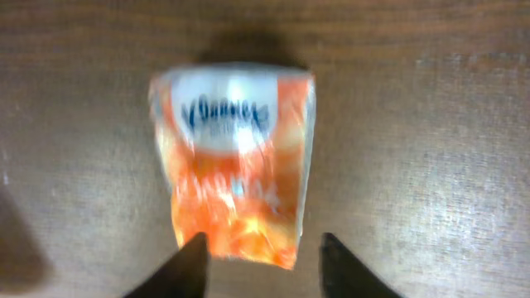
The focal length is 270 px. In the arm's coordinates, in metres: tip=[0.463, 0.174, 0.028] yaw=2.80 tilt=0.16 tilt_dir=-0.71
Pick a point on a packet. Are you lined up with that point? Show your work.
Packet: at (233, 108)
Going straight down, the gripper lands at: (262, 245)
Offset right in the image ≈ -0.010 m
Offset up in the image ≈ 0.049 m
Image right, in the arm's axes = (cos(yaw), sin(yaw)) = (cos(2.80), sin(2.80)) = (-0.942, 0.335)
Image up, in the arm's axes = (-sin(yaw), cos(yaw)) = (-0.335, -0.942)
Move = offset right · image right + offset up · image up = -0.010 · (-0.942, 0.335) + 0.049 · (-0.335, -0.942) = (-0.007, -0.050) m
Target = tip + move = (0.463, 0.174) + (-0.007, -0.050) = (0.456, 0.124) m
Length of the move = √((-0.007)² + (-0.050)²) = 0.050 m
Lined up (within 0.02 m)? 0.050 ≥ 0.02, so no
